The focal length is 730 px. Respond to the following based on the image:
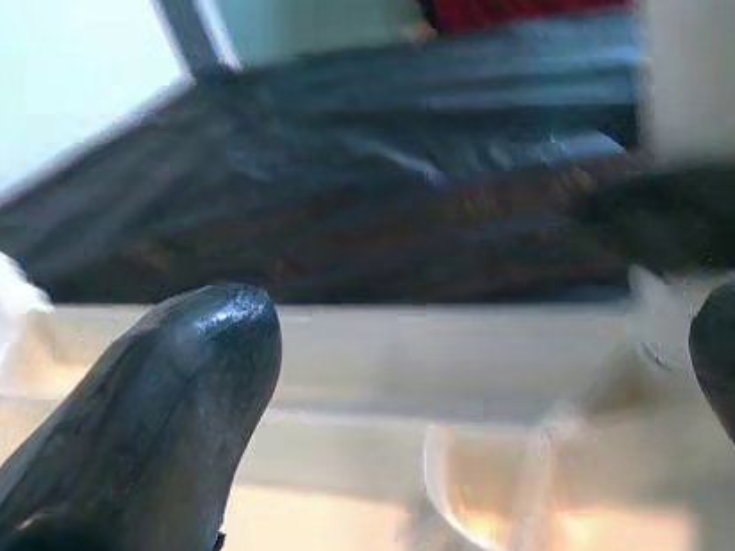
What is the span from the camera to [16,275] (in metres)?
0.321

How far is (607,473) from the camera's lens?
0.576ft

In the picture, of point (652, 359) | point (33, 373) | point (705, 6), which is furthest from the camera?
point (33, 373)

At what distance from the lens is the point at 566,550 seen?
16.9cm

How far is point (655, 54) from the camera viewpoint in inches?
6.13

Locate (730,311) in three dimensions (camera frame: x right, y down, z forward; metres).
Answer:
(0.047, 0.005, 0.089)

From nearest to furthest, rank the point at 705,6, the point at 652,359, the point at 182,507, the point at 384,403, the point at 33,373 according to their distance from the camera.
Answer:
1. the point at 182,507
2. the point at 705,6
3. the point at 652,359
4. the point at 384,403
5. the point at 33,373

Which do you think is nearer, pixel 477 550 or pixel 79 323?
pixel 477 550

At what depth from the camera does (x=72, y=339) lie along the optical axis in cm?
30.8

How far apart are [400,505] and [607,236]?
0.297ft

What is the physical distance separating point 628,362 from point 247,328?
12.7 cm

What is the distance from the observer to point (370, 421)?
8.35 inches

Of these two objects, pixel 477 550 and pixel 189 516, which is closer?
pixel 189 516

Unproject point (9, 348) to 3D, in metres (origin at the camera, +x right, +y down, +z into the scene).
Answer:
(-0.142, 0.029, 0.303)

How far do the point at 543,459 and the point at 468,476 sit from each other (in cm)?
2.1

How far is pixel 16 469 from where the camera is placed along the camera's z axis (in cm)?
6.4

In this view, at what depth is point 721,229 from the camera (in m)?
0.151

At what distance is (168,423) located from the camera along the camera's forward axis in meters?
0.070

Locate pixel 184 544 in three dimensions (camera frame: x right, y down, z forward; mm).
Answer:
(-18, 27, 75)

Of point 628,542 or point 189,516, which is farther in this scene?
point 628,542
